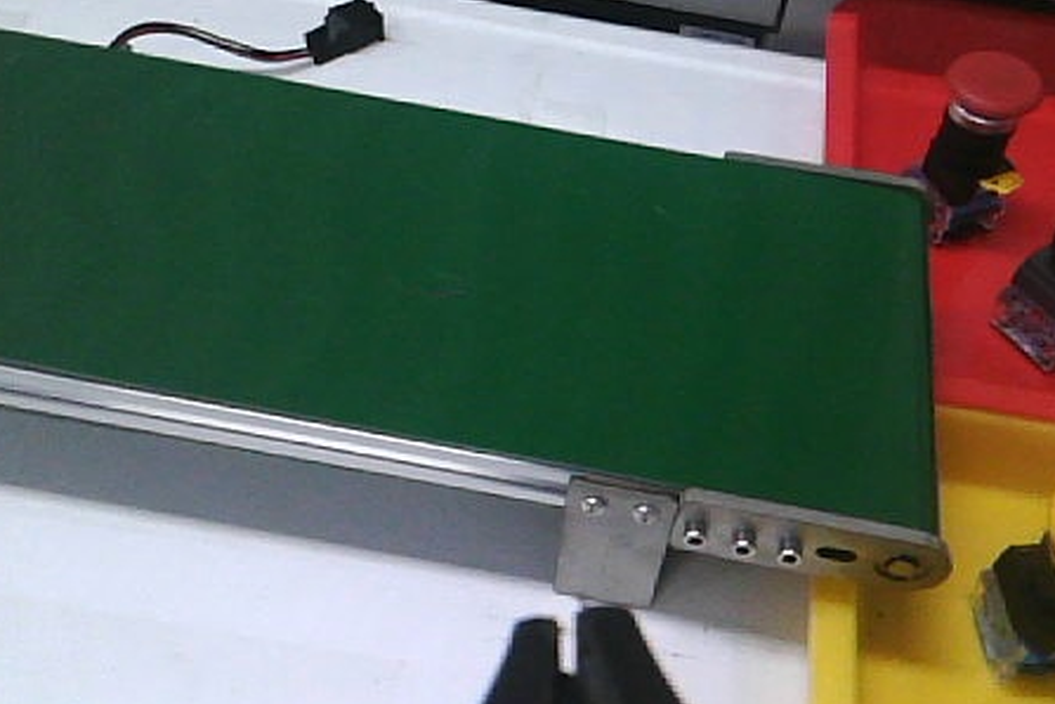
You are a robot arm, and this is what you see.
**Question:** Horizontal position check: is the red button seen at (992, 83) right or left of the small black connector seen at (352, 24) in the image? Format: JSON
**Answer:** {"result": "right"}

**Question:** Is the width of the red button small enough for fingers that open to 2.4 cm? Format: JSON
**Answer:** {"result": false}

